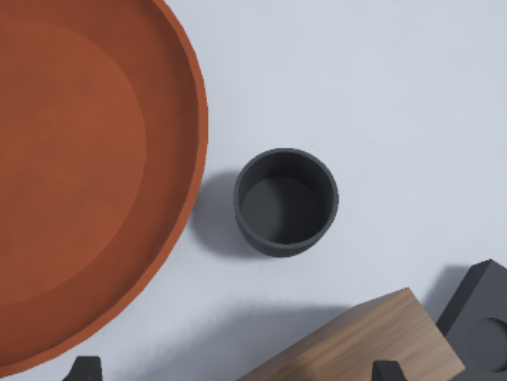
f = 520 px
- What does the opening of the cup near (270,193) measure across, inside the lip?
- approximately 4.3 centimetres
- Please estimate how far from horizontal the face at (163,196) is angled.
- approximately 36 deg
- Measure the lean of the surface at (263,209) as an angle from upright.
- approximately 90 deg
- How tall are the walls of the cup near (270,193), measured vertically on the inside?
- approximately 3.2 centimetres
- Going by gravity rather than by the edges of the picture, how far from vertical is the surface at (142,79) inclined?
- approximately 59 deg
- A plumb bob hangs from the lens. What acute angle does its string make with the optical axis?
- approximately 17 deg
